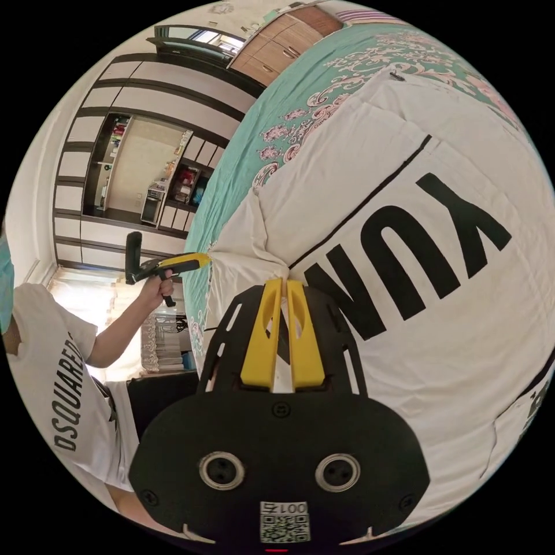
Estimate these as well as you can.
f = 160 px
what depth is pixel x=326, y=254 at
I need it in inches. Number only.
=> 6.0
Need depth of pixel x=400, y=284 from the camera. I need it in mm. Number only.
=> 102
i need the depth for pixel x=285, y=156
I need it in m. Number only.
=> 0.226
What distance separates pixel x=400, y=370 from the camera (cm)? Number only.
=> 9.3
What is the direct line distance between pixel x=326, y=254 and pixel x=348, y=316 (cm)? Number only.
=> 6.2
